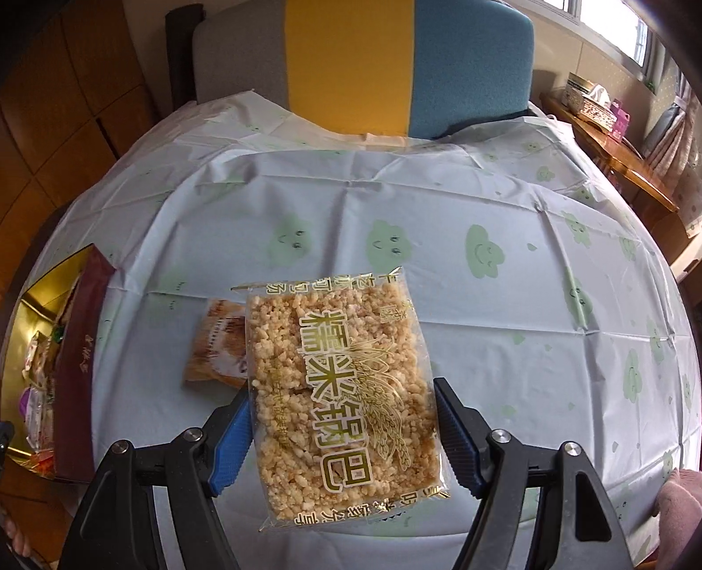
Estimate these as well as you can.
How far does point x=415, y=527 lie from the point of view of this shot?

4.9in

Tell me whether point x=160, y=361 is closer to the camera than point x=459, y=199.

yep

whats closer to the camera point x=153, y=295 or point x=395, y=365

point x=395, y=365

